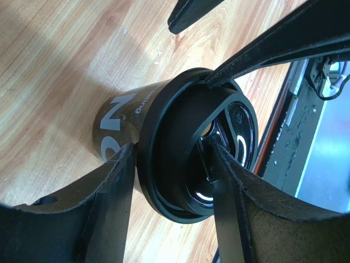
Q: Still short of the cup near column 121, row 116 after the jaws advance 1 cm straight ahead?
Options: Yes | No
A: Yes
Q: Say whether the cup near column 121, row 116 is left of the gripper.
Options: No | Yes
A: Yes
